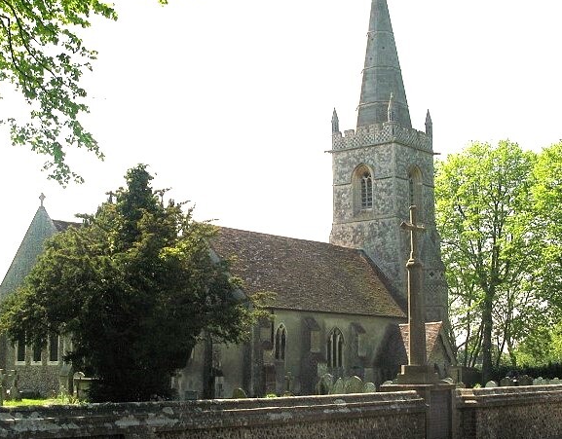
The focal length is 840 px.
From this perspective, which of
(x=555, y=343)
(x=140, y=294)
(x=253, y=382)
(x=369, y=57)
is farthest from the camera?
(x=555, y=343)

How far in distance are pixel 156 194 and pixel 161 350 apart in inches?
213

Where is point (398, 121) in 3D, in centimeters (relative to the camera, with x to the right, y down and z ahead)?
(689, -576, 4970)

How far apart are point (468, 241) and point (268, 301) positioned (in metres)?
19.4

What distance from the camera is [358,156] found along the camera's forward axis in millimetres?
50295

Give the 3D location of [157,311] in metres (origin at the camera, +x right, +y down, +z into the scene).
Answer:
(-3.25, 2.43, 22.04)

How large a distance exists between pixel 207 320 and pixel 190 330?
0.78m

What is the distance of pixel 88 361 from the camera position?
2413 centimetres

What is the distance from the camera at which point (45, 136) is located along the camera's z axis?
13648 millimetres

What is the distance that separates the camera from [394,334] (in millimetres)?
43109

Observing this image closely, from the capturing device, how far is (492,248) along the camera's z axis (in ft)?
160

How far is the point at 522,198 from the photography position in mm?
46551

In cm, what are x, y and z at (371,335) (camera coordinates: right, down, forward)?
(451, 578, 4221)

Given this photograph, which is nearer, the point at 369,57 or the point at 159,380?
the point at 159,380

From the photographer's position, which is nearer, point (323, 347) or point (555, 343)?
point (323, 347)

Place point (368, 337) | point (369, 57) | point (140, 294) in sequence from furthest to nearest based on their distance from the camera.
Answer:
point (369, 57), point (368, 337), point (140, 294)

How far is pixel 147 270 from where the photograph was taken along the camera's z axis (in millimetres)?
22653

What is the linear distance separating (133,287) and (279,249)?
66.4ft

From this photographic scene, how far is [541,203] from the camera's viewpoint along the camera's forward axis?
42.9 m

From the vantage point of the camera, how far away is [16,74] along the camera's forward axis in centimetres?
1376

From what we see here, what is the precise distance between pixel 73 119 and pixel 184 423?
5313mm

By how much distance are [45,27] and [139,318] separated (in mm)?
11168

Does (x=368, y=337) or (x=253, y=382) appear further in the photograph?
(x=368, y=337)
